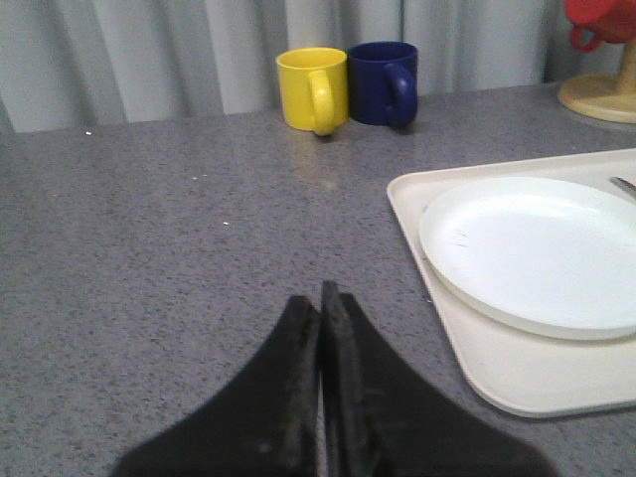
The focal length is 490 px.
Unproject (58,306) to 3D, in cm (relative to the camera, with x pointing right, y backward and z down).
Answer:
(-20.2, -38.0, 7.0)

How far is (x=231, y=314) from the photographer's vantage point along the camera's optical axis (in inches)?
14.07

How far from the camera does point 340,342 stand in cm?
9.5

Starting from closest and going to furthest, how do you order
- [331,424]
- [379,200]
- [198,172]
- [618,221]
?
[331,424]
[618,221]
[379,200]
[198,172]

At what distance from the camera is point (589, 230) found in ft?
1.33

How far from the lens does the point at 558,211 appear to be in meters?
0.43

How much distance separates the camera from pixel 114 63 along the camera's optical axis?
0.65 metres

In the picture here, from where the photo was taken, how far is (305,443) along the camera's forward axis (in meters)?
0.07

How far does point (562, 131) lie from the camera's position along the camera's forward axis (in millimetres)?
568

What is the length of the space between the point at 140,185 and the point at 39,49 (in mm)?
260

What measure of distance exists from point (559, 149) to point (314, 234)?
296 mm

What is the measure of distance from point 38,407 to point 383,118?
1.536 feet

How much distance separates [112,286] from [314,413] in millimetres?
349

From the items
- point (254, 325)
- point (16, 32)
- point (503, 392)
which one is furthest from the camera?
point (16, 32)

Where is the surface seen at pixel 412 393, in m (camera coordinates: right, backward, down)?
(0.014, -0.075, 0.027)

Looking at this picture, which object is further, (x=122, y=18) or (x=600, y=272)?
(x=122, y=18)

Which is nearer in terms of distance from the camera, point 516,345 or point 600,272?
point 516,345

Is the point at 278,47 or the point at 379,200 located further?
the point at 278,47

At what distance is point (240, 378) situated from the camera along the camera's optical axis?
0.08 metres

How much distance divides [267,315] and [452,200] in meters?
0.20

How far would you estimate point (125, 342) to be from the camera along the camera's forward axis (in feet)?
1.13

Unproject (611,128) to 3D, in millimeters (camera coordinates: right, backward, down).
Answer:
(337, -565, -101)

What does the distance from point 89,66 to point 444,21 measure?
0.48 metres
